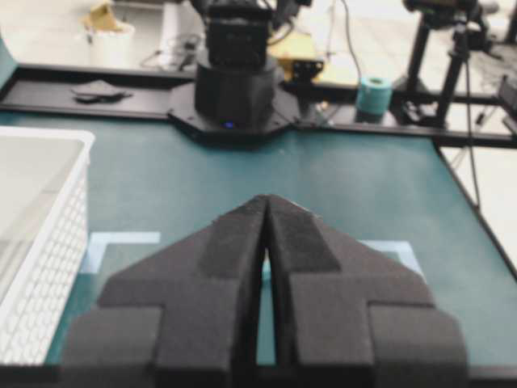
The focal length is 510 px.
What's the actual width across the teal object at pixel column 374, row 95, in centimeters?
approximately 5.2 cm
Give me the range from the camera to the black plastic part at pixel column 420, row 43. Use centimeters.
approximately 84.1 cm
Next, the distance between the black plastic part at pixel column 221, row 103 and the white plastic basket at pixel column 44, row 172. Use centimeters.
approximately 30.4 cm
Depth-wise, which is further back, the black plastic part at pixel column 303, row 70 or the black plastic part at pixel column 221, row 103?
the black plastic part at pixel column 303, row 70
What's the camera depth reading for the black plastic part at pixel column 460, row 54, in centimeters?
approximately 74.1 cm
